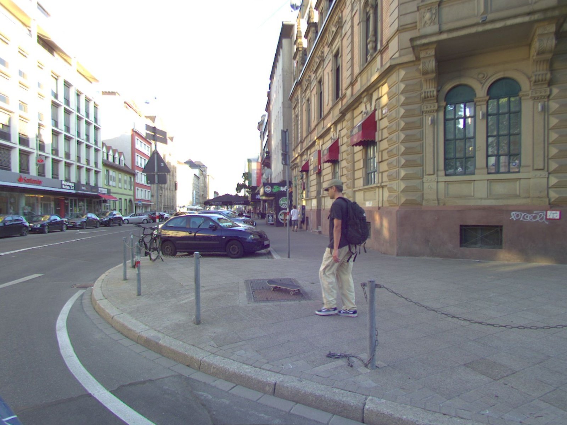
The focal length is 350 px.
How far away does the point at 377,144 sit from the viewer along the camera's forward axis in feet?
36.7

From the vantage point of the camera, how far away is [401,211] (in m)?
9.56

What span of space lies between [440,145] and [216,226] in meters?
6.80

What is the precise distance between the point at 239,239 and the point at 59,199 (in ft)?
115

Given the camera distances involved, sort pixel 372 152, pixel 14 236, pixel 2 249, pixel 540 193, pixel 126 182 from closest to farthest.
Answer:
1. pixel 540 193
2. pixel 372 152
3. pixel 2 249
4. pixel 14 236
5. pixel 126 182

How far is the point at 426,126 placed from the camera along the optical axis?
9.35 metres

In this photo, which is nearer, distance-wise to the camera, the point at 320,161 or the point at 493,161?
the point at 493,161

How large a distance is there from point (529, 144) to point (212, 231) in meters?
8.60

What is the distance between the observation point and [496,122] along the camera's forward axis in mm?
8899

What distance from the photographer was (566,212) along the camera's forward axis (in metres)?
8.09

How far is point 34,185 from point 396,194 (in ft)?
103

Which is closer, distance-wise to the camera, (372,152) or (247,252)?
(247,252)

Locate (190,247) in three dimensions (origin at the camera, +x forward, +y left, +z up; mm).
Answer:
(11365, 3061, -1098)

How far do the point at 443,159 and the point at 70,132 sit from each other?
41750 millimetres

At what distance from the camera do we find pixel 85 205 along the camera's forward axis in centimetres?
4197

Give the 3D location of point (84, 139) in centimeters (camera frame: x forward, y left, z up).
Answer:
(4174, 2437, 873)

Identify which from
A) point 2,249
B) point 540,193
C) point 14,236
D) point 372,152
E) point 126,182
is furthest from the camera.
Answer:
point 126,182

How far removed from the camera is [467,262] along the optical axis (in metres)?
8.53

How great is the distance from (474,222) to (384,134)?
3.59m

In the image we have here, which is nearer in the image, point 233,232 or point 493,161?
point 493,161

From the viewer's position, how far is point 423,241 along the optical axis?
367 inches

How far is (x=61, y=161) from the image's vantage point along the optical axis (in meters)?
36.3

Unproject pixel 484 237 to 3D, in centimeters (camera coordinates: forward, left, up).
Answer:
(891, -486, -59)
